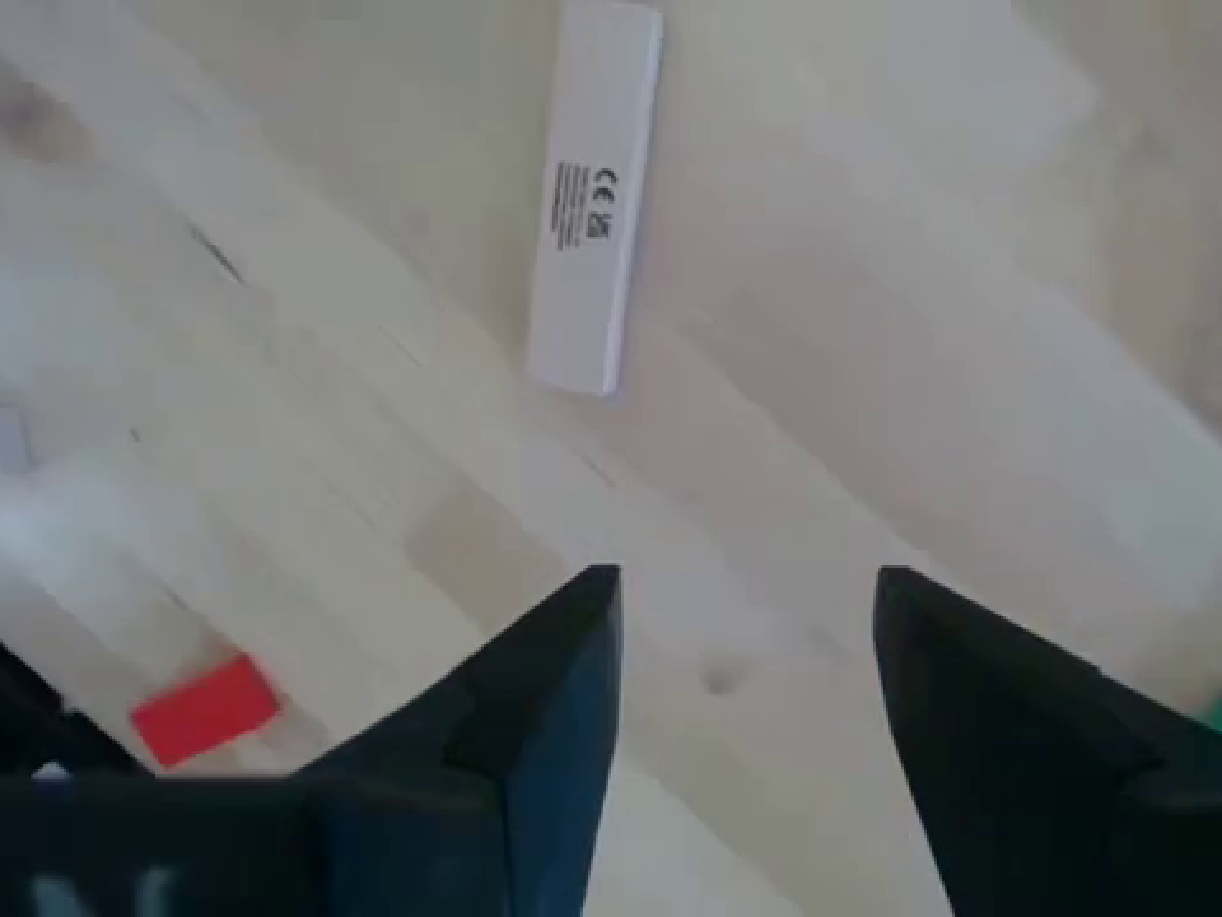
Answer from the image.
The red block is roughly 3 cm across.
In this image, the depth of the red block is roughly 36 cm.
